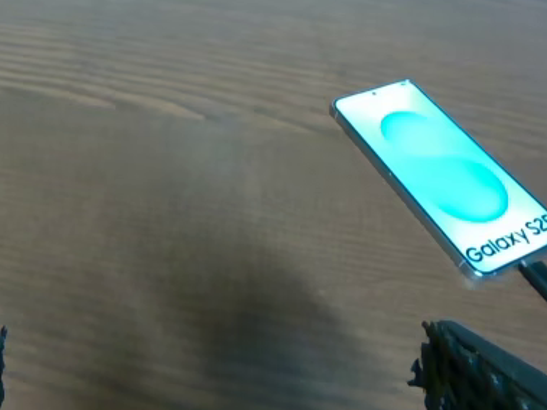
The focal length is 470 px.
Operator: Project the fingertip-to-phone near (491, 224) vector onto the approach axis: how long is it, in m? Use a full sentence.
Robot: Measured along the approach axis, the fingertips are short of the phone by 0.151 m.
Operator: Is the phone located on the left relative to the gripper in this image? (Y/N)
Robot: N.
